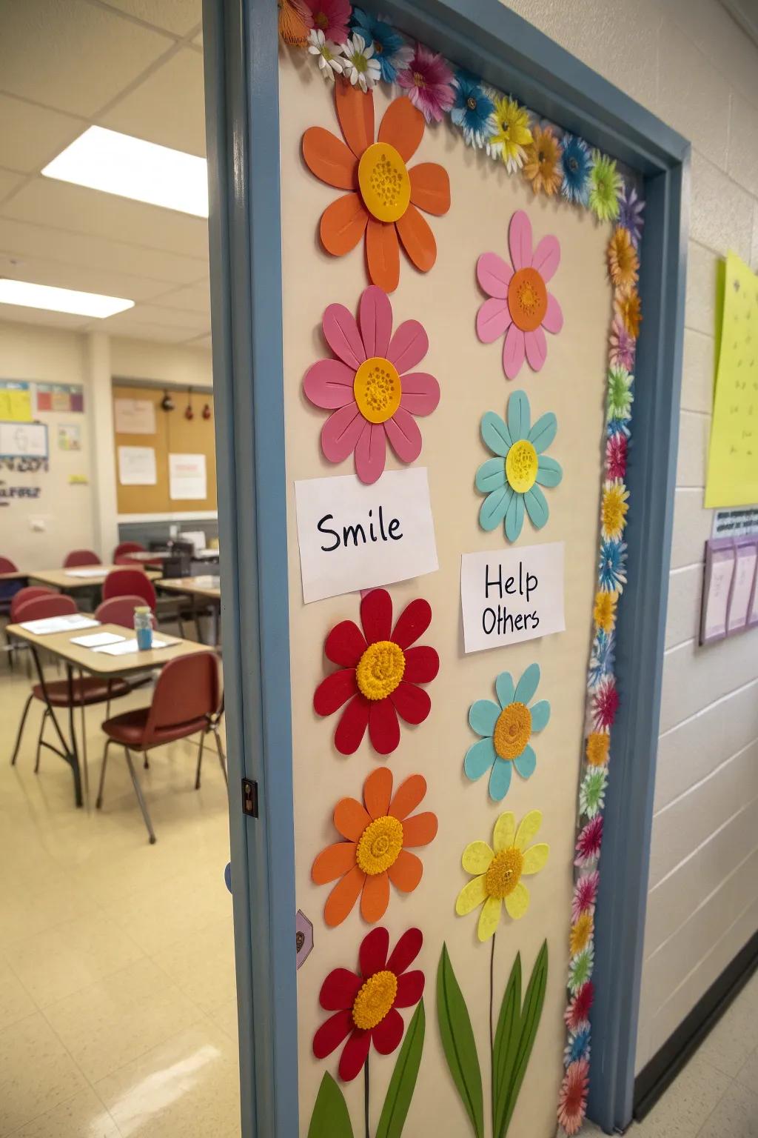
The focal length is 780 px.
depth of the fluorescent ceiling light at (134,170)	4.4 m
